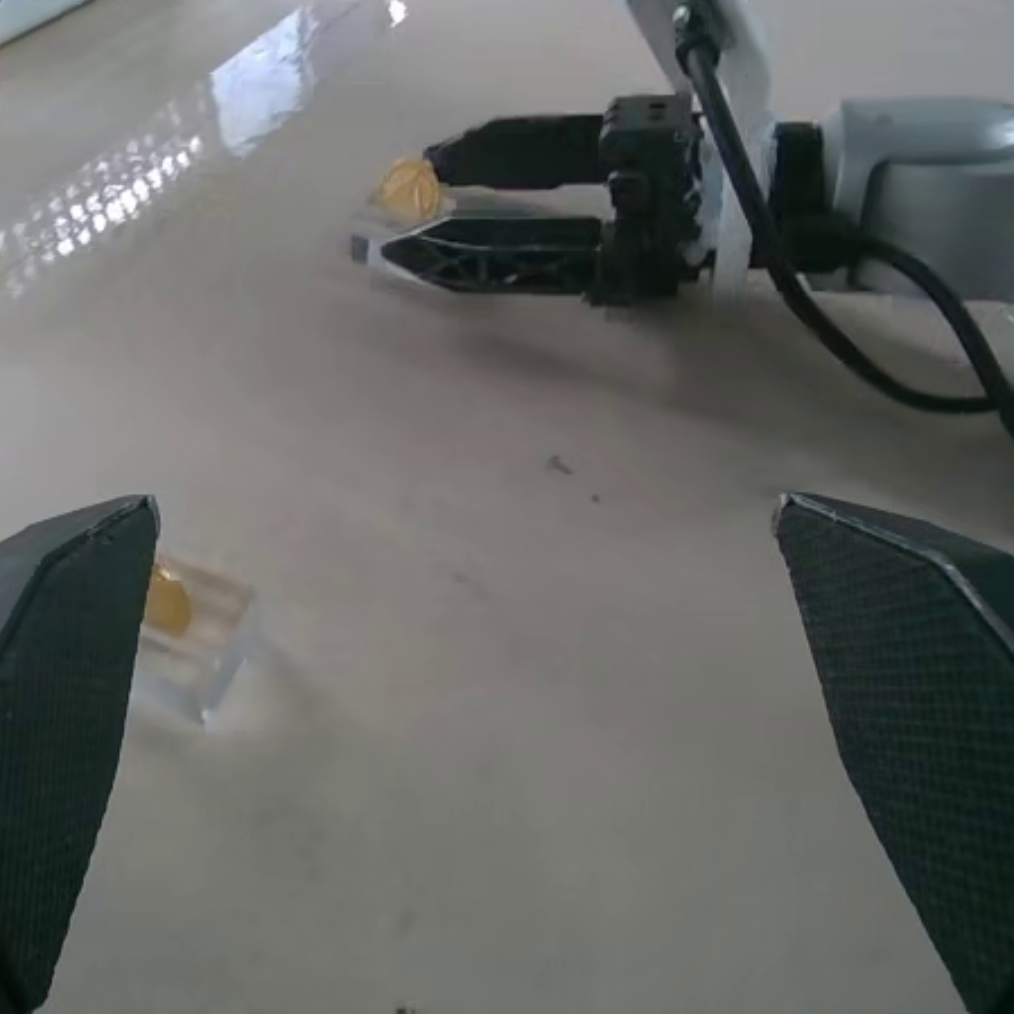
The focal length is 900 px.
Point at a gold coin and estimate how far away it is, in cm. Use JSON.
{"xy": [409, 190], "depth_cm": 32.8}
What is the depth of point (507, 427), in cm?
25.8
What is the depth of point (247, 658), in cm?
20.0
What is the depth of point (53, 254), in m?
0.31
